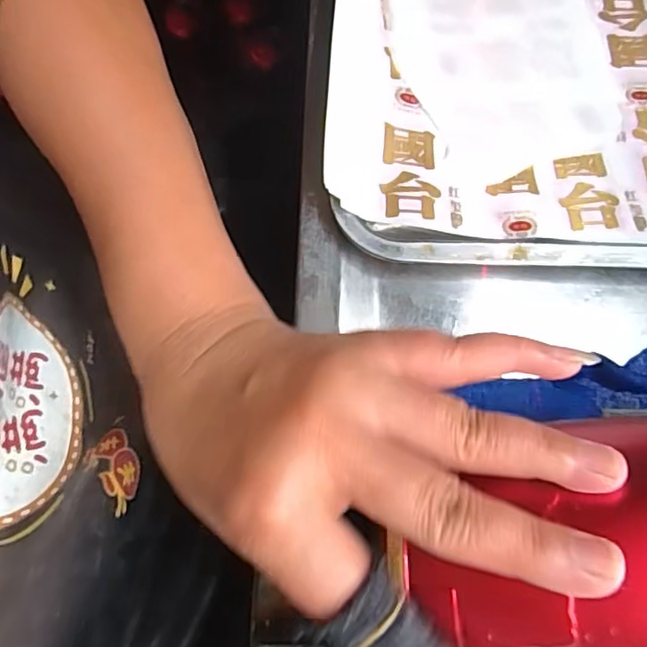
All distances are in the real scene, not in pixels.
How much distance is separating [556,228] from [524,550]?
0.20 m

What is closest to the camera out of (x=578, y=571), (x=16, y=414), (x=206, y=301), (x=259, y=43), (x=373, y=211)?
(x=578, y=571)

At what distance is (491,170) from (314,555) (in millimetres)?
234

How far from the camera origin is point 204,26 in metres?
0.89

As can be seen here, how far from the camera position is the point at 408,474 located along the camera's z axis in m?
0.17

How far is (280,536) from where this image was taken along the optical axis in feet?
0.54

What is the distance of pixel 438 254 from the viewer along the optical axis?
11.40 inches

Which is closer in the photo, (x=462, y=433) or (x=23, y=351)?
(x=462, y=433)

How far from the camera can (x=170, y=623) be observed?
0.34 m

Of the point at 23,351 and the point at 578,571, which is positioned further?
the point at 23,351

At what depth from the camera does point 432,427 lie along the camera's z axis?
179 millimetres

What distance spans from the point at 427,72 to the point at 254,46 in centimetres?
65.2

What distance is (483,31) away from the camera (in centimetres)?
33.5

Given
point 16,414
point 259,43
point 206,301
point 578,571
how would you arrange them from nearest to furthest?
point 578,571 → point 206,301 → point 16,414 → point 259,43

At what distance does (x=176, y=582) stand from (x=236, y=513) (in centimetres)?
20.0

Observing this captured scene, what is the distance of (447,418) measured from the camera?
0.18 m

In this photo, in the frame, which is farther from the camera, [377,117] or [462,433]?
[377,117]

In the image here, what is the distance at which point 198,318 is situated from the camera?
219 millimetres

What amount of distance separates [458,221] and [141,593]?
255 mm

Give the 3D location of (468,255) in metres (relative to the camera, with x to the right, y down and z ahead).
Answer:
(0.076, -0.036, 0.289)

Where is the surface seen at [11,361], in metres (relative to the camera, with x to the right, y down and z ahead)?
(-0.127, 0.014, 0.246)

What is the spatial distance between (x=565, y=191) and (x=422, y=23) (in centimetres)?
13.7

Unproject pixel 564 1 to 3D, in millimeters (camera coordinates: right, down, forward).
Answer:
(159, -211, 341)
